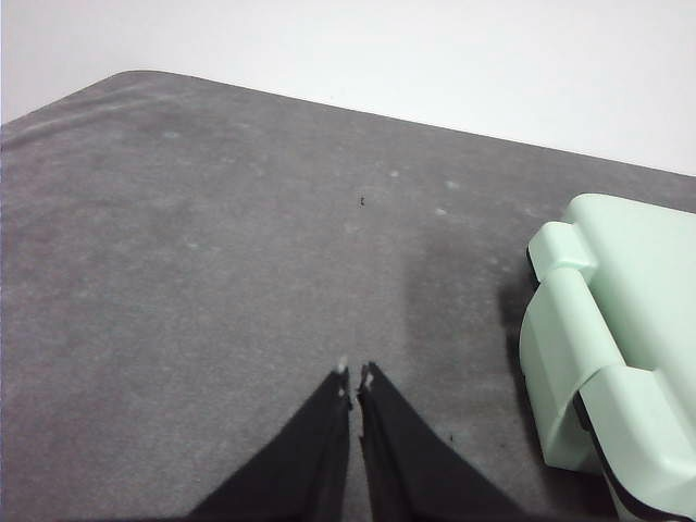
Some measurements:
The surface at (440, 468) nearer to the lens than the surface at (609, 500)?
yes
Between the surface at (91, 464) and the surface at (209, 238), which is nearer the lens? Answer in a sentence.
The surface at (91, 464) is closer to the camera.
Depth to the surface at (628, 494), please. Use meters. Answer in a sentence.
The camera is 0.172 metres from the surface at (628, 494).
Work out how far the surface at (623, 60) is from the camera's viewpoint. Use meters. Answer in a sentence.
The surface at (623, 60) sits about 0.631 metres away.
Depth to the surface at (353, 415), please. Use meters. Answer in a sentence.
It's 0.256 metres away.
